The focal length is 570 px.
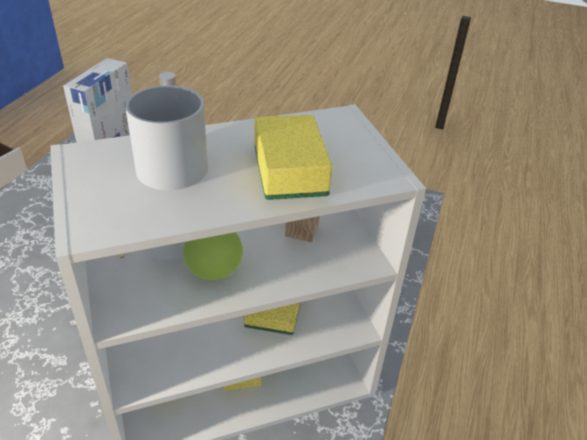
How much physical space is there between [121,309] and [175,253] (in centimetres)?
10.1

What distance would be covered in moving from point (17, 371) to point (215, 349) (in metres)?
0.37

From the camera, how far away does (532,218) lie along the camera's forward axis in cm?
261.4

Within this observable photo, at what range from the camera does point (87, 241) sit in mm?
560

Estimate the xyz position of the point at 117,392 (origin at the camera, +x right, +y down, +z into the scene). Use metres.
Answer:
(-0.228, 0.223, 0.740)

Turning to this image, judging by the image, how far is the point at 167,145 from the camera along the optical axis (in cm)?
59.1

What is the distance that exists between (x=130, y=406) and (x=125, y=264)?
0.590 feet

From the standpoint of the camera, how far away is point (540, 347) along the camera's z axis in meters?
2.05

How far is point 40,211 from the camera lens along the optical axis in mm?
1229

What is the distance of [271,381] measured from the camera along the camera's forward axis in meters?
0.92

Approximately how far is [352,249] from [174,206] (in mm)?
267

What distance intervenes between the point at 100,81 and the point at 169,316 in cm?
77.4

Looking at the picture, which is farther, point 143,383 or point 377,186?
point 143,383

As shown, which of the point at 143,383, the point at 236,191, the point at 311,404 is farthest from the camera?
the point at 311,404

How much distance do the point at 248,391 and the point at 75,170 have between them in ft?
1.48

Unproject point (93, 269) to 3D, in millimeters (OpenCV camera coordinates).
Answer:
(-252, 62, 718)

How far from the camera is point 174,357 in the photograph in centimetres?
78.5

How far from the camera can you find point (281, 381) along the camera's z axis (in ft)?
3.03

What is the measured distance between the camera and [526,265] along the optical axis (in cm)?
237.4

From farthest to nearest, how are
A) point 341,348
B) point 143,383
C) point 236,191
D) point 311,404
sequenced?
1. point 311,404
2. point 341,348
3. point 143,383
4. point 236,191

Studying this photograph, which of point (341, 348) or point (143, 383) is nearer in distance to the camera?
point (143, 383)

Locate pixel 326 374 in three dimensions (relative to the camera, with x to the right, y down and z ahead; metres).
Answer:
(0.053, 0.253, 0.935)
